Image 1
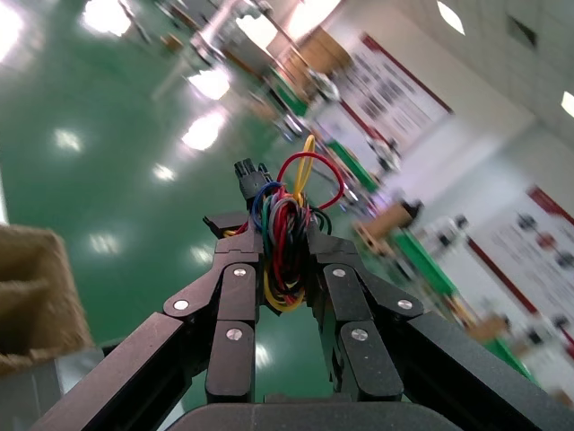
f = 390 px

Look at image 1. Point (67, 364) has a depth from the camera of 0.43 m.
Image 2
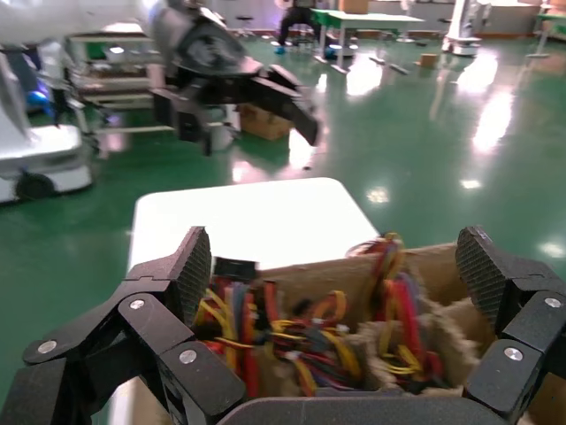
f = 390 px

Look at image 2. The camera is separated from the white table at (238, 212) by 1.02 m.
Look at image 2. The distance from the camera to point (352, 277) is 0.45 m.
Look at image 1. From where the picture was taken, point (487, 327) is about 4.81 m away.
